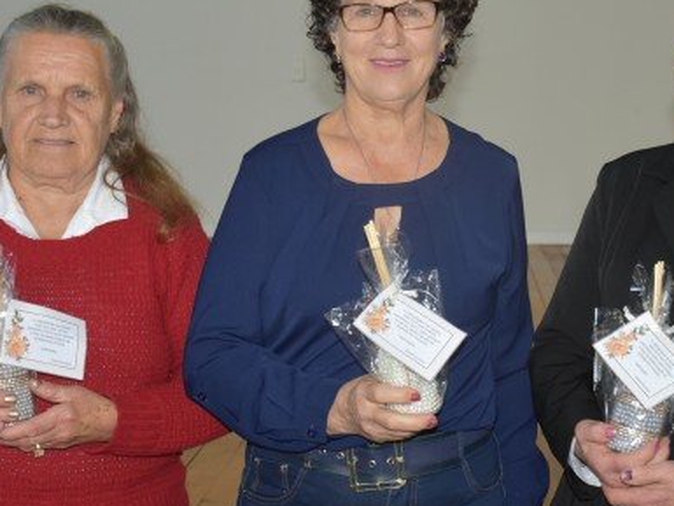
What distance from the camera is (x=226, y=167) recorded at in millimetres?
9311

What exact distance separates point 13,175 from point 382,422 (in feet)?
2.58

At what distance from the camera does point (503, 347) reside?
1.91m

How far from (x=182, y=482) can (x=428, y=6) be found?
2.90 feet

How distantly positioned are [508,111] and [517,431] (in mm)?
7275

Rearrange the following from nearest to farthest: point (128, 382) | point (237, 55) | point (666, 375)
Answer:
point (666, 375), point (128, 382), point (237, 55)

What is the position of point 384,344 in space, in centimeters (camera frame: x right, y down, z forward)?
(6, 12, 158)

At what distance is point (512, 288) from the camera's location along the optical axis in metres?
1.87

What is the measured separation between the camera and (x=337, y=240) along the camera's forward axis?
176 cm

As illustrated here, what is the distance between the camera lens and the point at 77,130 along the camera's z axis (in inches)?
75.3

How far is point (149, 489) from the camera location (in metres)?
1.90

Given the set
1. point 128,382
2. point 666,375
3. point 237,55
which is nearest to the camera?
point 666,375

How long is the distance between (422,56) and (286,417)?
0.59 meters

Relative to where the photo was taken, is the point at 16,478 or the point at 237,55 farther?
the point at 237,55

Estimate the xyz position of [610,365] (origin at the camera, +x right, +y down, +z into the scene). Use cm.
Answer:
(39, 16, 165)

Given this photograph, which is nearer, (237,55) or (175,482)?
(175,482)

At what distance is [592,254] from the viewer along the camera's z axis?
191cm

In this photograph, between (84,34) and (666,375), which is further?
(84,34)

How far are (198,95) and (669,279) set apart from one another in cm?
774

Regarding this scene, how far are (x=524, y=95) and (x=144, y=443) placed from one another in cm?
752

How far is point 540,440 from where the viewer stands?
163 inches

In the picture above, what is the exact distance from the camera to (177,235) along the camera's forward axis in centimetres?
194

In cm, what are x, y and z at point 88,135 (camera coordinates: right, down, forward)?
(-40, -19, 192)
